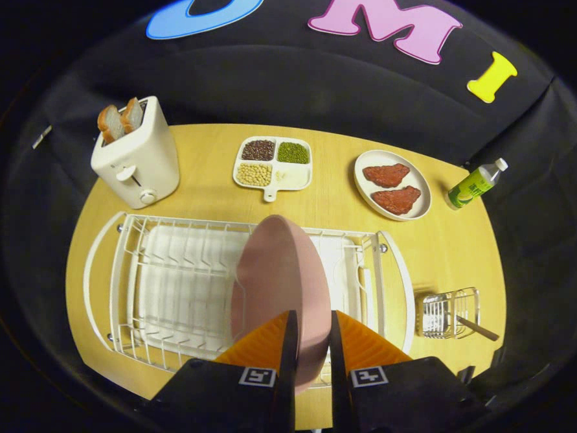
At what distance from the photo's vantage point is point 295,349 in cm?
8.5

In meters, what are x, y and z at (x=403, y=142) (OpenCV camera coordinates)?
(0.370, -0.290, 0.594)

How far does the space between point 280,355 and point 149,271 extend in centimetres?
32.0

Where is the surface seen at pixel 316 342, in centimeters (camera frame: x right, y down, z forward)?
(1.3, 7.7, 9.5)

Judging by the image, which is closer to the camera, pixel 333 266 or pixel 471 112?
pixel 333 266

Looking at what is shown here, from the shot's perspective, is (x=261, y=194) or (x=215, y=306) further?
(x=261, y=194)

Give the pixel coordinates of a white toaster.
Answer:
[136,155]

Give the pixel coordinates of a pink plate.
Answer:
[282, 279]

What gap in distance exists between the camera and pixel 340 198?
1.344 ft

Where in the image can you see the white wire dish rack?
(180, 284)

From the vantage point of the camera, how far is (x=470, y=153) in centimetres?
62.2

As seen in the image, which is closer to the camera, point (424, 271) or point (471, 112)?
point (424, 271)

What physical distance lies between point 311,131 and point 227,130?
0.691 ft

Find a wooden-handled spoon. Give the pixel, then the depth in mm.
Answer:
(476, 328), 189 mm

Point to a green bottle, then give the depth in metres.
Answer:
(476, 183), 0.344 metres

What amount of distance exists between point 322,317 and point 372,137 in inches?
25.12

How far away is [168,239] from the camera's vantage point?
1.068 feet

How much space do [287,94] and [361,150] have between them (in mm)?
249

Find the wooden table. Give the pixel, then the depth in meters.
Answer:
(452,247), 0.382 meters

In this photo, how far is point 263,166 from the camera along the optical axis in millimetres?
414

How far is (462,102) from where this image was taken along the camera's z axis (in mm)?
396

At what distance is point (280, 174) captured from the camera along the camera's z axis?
0.412 meters

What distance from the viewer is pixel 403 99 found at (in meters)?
0.438
